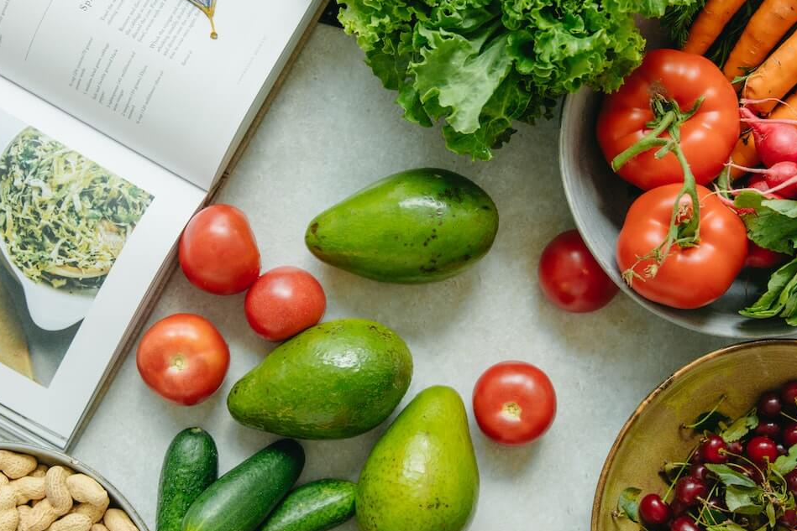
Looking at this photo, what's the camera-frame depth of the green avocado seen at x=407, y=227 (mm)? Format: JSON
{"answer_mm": 838}
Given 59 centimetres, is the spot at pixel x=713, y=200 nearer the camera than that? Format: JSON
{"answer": false}
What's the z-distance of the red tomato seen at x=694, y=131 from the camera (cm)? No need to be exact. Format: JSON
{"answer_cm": 80}
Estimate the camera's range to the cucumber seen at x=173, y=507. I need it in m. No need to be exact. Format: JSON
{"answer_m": 0.87}
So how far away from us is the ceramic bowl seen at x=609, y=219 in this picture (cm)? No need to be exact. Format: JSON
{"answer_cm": 85}
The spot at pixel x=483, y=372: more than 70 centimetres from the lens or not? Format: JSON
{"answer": true}
